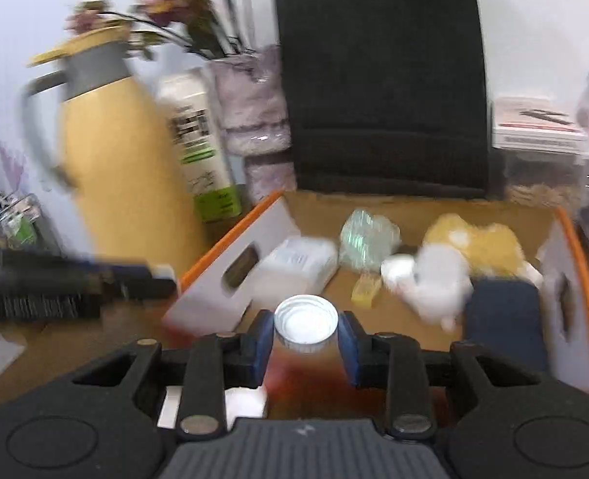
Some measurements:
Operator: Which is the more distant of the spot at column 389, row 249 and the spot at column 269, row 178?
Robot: spot at column 269, row 178
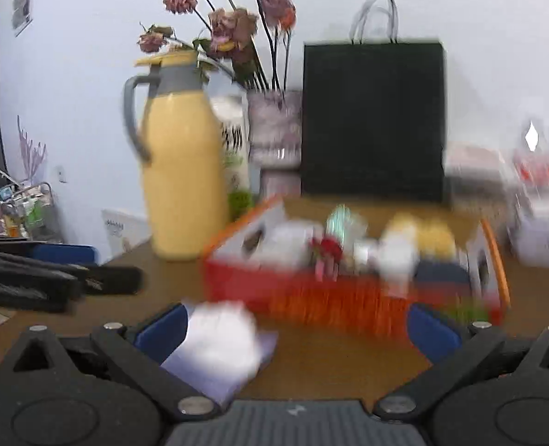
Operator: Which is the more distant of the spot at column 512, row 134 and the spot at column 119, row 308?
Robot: spot at column 512, row 134
